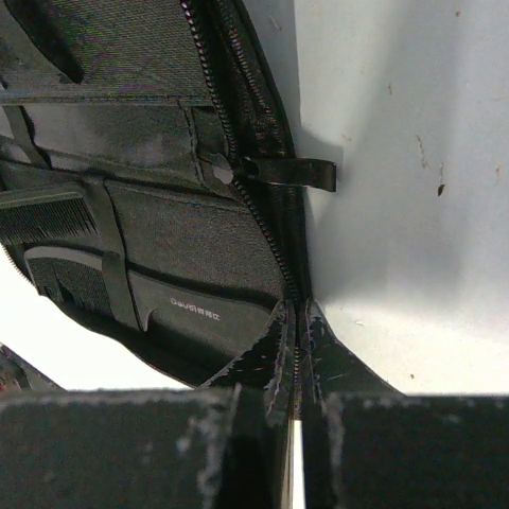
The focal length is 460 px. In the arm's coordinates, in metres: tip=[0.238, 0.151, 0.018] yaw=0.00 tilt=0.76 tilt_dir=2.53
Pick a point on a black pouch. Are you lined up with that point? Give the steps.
Black pouch: at (107, 94)
Where the gripper would land if lowered vertically: (309, 301)
Gap right in the image ≈ -0.077 m
Gap up in the image ≈ 0.062 m
Image right, in the arm's axes = (cos(yaw), sin(yaw)) = (cos(0.00), sin(0.00)) = (1.000, 0.000)
Image up, in the arm's axes = (-sin(yaw), cos(yaw)) = (0.000, 1.000)
Move = gap right × image right + gap up × image up = -0.077 × (1.000, 0.000) + 0.062 × (0.000, 1.000) = (-0.077, 0.062) m
New position = tip + move = (0.238, 0.151) + (-0.077, 0.062) = (0.161, 0.213) m
Length of the move = √((-0.077)² + 0.062²) = 0.099 m
Lined up (within 0.02 m)? 0.099 ≥ 0.02, so no
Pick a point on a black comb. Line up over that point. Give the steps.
Black comb: at (33, 214)
Where the gripper would land if lowered vertically: (309, 301)
Gap right in the image ≈ -0.141 m
Gap up in the image ≈ 0.005 m
Image right, in the arm's axes = (cos(yaw), sin(yaw)) = (cos(0.00), sin(0.00)) = (1.000, 0.000)
Image up, in the arm's axes = (-sin(yaw), cos(yaw)) = (0.000, 1.000)
Move = gap right × image right + gap up × image up = -0.141 × (1.000, 0.000) + 0.005 × (0.000, 1.000) = (-0.141, 0.005) m
New position = tip + move = (0.238, 0.151) + (-0.141, 0.005) = (0.097, 0.156) m
Length of the move = √((-0.141)² + 0.005²) = 0.141 m
Lined up before moving (within 0.02 m)? 0.141 ≥ 0.02, so no
